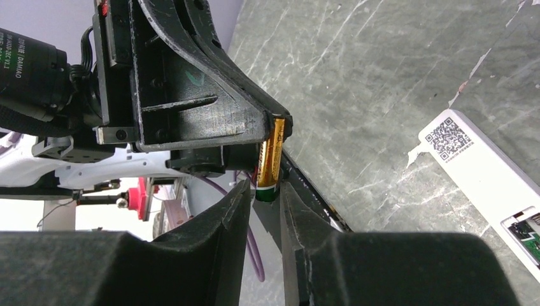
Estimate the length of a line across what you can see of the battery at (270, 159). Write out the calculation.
Real size ~ 1.0 cm
Endpoints: (259, 158), (280, 161)
Size in the image = sqrt((280 - 259)**2 + (161 - 158)**2) = 21 px
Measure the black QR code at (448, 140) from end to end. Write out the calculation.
Real size ~ 2.7 cm
Endpoints: (436, 126), (459, 152)
Size in the image = sqrt((459 - 436)**2 + (152 - 126)**2) = 35 px
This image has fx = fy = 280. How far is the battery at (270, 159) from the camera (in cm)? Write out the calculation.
Depth = focal length * real size / size in the image = 280 * 1.0 / 21 = 13.3 cm
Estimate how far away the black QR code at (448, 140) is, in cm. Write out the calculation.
Depth = focal length * real size / size in the image = 280 * 2.7 / 35 = 21.6 cm
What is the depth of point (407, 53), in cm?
27.2
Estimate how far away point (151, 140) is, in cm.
15.7
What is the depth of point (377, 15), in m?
0.30
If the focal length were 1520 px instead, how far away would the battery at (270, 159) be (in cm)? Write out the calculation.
Depth = focal length * real size / size in the image = 1520 * 1.0 / 21 = 72.4 cm
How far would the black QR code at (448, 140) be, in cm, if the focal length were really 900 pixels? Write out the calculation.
Depth = focal length * real size / size in the image = 900 * 2.7 / 35 = 69.4 cm
